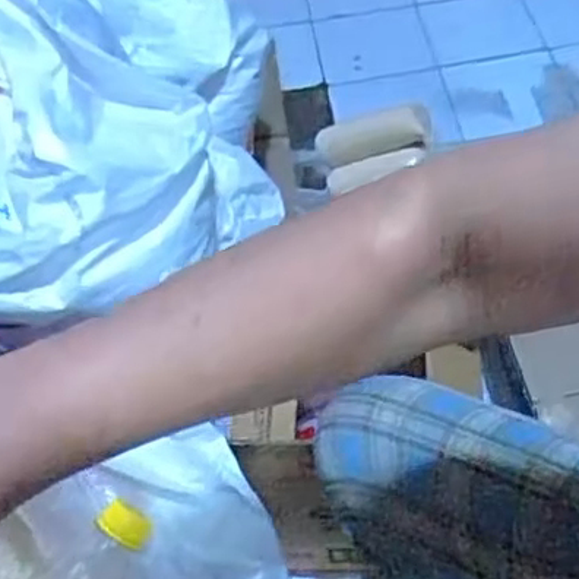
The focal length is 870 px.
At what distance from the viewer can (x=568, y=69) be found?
1.508m

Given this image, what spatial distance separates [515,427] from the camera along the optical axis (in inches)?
23.07

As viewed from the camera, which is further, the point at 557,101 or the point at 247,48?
the point at 557,101

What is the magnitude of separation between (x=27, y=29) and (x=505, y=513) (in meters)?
0.594

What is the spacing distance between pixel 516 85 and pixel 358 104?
0.907 ft

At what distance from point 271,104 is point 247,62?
286mm

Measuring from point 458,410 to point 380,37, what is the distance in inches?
45.01

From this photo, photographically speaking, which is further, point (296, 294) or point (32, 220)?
point (32, 220)

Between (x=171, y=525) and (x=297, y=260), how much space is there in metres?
0.248

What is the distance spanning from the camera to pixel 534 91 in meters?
1.456

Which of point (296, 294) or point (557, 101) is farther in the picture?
point (557, 101)

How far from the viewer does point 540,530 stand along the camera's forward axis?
544 millimetres

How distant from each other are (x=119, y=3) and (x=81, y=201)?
0.478 m

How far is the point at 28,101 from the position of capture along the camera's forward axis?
30.00 inches

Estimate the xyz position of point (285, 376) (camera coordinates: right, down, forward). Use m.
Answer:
(-0.001, 0.035, 0.348)

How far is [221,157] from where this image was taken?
1.005m

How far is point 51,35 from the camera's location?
2.716ft

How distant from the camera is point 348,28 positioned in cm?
160.8

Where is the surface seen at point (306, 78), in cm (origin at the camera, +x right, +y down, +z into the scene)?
(3.2, -36.9, 152.6)

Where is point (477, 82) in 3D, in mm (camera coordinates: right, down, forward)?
(327, -358, 1489)

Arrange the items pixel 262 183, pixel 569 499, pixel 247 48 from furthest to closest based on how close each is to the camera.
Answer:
pixel 247 48 > pixel 262 183 > pixel 569 499

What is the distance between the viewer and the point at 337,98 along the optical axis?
60.51 inches

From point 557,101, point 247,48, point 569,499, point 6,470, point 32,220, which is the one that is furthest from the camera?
point 557,101
